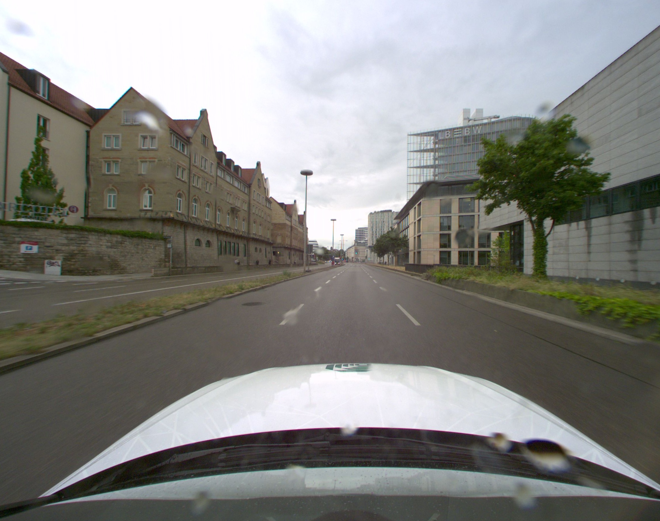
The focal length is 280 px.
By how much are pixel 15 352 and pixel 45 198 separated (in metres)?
28.9

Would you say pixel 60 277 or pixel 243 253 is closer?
pixel 60 277

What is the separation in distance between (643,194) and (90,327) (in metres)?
24.3

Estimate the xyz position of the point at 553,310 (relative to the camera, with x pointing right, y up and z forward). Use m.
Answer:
(5.74, -1.28, 6.87)

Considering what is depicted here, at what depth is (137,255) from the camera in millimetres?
28340

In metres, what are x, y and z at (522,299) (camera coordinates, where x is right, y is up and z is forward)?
(5.88, -1.16, 8.21)

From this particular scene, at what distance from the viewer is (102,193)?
33461 millimetres

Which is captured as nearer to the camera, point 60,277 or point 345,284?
point 345,284

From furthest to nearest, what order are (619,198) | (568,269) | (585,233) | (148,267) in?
(148,267) > (568,269) > (585,233) > (619,198)

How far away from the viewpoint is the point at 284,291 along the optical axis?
13.5 metres

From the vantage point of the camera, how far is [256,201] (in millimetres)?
58158

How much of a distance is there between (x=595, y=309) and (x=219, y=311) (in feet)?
30.8

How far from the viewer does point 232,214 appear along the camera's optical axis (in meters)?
48.8

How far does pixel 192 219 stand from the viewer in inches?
1471

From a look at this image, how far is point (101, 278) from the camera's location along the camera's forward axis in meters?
22.0

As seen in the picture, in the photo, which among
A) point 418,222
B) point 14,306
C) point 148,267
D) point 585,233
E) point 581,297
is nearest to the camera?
point 581,297

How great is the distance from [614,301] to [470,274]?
9.74 metres

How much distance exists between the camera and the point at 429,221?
59489 millimetres

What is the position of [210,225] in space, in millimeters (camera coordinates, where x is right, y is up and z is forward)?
(-17319, 5017, 41910)

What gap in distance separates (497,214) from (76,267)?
37148 mm

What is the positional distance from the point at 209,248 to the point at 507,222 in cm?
3736

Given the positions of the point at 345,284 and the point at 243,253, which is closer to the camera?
the point at 345,284

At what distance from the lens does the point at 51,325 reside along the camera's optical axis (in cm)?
607
